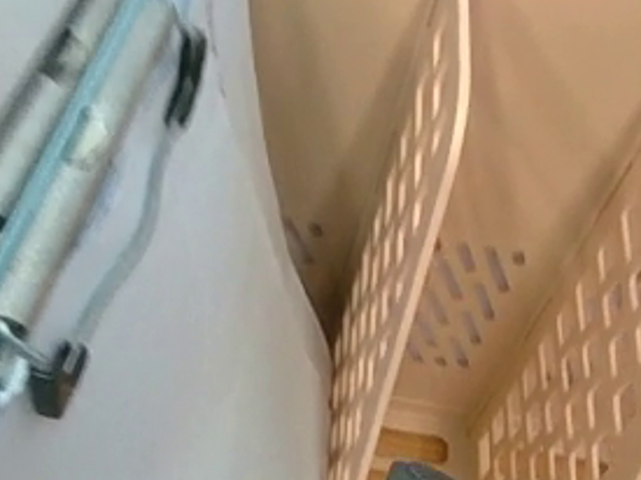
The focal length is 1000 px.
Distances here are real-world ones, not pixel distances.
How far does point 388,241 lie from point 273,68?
0.070 meters

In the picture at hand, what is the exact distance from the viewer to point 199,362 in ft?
0.846

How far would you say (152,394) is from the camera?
22.7 centimetres

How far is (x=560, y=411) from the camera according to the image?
395 mm

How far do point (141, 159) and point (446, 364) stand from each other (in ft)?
0.965

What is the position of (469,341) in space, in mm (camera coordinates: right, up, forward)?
(64, -46, 461)

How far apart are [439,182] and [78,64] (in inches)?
4.14

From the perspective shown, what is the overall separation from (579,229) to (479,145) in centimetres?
5.7

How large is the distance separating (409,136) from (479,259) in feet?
0.308

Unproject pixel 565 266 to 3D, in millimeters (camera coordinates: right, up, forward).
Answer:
(92, -12, 416)

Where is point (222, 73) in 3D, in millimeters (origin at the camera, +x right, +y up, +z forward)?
(-26, 42, 261)

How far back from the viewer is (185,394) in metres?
0.248

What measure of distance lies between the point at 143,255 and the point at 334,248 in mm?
206

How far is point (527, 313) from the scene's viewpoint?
1.453ft

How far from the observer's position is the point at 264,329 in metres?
0.319

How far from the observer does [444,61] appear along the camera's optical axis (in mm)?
301

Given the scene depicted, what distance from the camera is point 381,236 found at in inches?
14.44

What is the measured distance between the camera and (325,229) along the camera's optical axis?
0.409 meters
